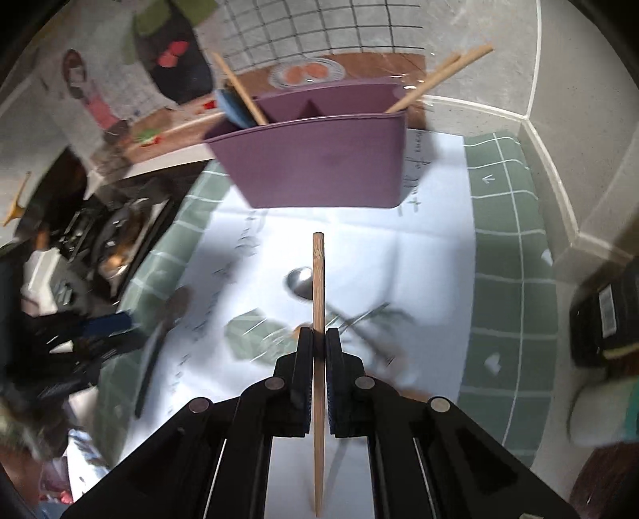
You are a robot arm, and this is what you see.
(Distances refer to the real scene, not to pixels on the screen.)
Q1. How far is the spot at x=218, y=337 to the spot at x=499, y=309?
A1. Approx. 0.249 metres.

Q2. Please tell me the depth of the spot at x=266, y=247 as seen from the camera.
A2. Approx. 0.247 metres.

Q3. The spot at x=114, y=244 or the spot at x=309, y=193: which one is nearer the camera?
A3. The spot at x=309, y=193.

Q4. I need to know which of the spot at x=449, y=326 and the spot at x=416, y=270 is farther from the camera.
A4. The spot at x=416, y=270.

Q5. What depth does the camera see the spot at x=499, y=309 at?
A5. Approx. 0.159 metres.

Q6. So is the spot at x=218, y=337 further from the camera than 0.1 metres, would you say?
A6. Yes.

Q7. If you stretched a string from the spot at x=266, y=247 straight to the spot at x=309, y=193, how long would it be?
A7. Approx. 0.069 metres.

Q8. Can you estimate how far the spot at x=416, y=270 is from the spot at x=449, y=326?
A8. Approx. 0.055 metres.

